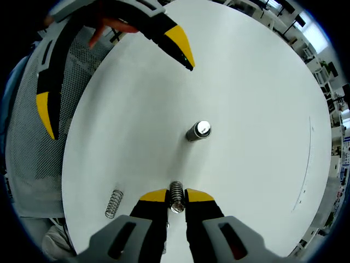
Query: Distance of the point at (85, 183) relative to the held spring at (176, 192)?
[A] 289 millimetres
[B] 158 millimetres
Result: B
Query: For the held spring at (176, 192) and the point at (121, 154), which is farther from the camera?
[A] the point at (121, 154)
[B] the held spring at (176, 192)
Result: A
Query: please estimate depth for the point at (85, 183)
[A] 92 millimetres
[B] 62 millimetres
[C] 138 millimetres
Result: C
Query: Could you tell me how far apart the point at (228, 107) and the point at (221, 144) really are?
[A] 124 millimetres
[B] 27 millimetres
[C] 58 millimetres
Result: C
